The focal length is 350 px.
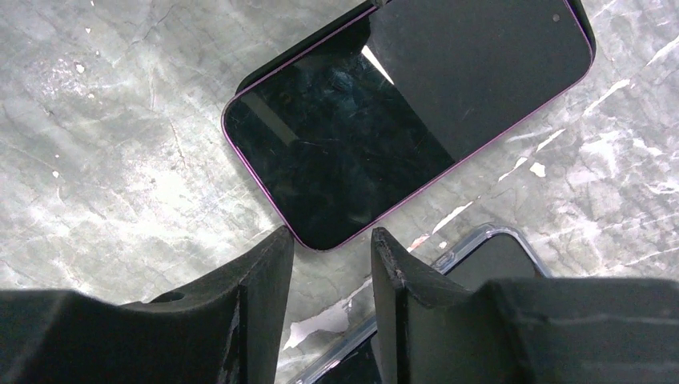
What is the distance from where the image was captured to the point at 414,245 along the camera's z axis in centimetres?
16.9

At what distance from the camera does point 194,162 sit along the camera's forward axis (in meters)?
0.15

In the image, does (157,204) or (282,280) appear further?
(157,204)

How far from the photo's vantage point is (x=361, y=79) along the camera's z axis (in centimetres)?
14.8

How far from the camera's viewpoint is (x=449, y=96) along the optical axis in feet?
0.50

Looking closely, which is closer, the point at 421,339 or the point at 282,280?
the point at 421,339

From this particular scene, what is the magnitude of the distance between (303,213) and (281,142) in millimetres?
33

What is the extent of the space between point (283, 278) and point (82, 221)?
0.314 feet

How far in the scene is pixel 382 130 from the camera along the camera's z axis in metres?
0.15

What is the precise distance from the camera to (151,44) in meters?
0.14

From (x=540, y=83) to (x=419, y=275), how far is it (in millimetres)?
120

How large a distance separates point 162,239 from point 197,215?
0.02 m

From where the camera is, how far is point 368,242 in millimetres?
166

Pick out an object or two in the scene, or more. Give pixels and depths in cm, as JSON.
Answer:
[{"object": "phone", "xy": [360, 136], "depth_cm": 15.1}]

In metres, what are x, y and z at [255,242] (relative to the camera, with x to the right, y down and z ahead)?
(-0.041, 0.024, 0.159)

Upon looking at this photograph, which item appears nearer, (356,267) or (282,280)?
(282,280)

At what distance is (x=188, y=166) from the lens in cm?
15.0

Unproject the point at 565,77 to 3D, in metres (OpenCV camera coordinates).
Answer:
(0.101, -0.052, 0.158)
